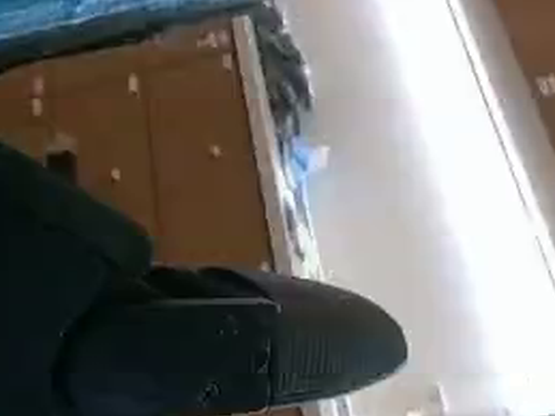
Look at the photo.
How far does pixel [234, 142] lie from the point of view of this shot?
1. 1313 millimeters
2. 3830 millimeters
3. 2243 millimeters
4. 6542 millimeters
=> 3
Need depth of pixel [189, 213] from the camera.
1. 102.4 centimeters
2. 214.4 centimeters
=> 2
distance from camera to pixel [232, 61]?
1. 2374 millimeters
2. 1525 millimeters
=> 1
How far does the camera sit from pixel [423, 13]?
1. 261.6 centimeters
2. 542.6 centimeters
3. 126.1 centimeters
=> 1
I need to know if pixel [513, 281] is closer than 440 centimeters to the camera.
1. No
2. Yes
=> 2
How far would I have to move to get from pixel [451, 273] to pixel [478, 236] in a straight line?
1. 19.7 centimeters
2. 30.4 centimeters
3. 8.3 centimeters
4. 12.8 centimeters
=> 4
